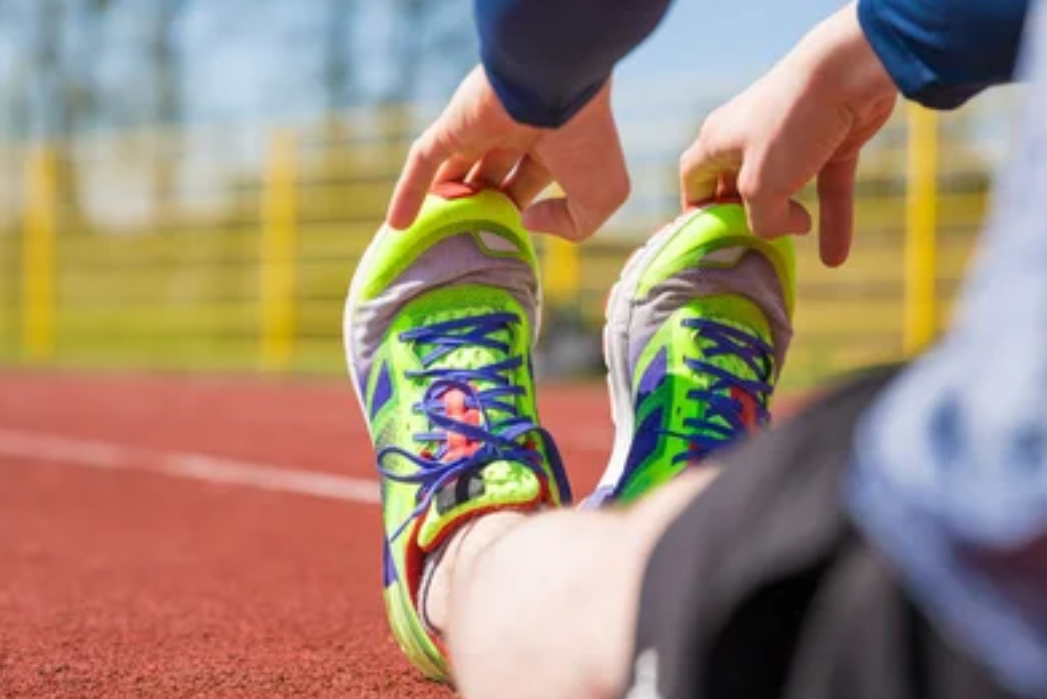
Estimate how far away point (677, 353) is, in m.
1.578
